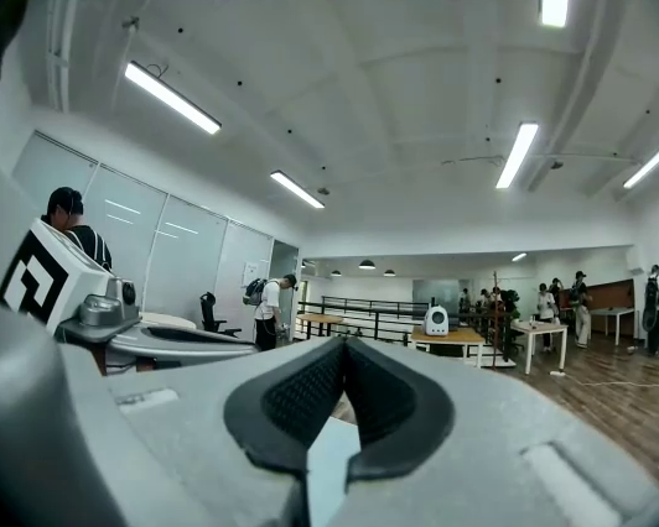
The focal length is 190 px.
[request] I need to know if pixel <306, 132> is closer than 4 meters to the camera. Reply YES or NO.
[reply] YES
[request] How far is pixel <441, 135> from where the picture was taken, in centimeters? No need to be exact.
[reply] 205 centimeters
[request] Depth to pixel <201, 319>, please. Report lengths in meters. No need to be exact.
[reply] 2.57 meters
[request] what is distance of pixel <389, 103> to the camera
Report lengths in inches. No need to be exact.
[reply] 69 inches
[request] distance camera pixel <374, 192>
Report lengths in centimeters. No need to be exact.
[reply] 392 centimeters
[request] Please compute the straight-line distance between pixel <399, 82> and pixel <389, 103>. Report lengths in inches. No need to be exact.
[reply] 12 inches
